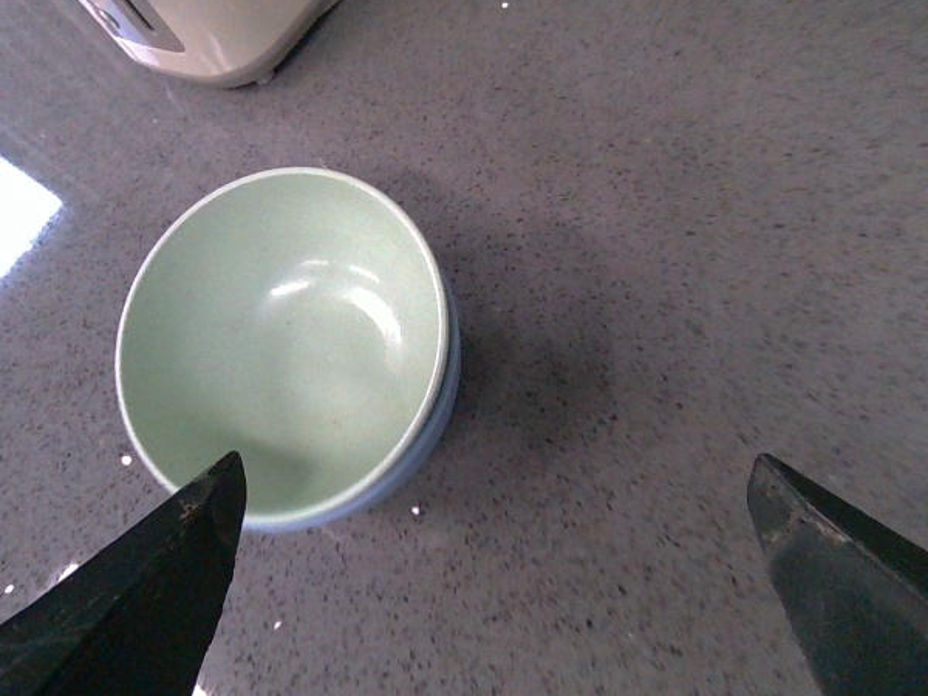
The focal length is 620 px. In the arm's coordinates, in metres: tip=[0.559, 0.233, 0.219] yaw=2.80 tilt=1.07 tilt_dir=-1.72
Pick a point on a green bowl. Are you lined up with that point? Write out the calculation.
Green bowl: pixel (283, 336)
Spot straight below the gripper: (583, 588)
Gap right in the picture ≈ -0.125 m
Gap up in the picture ≈ 0.110 m
Picture right, in the arm's axes = (cos(yaw), sin(yaw)) = (cos(2.80), sin(2.80)) = (-0.942, 0.335)
Picture up, in the arm's axes = (-sin(yaw), cos(yaw)) = (-0.335, -0.942)
Move = gap right × picture right + gap up × picture up = -0.125 × (-0.942, 0.335) + 0.110 × (-0.335, -0.942) = (0.081, -0.145) m
New position = tip + move = (0.559, 0.233) + (0.081, -0.145) = (0.640, 0.088) m
Length of the move = √(0.081² + (-0.145)²) = 0.166 m
Lined up (within 0.02 m)? 0.166 ≥ 0.02, so no
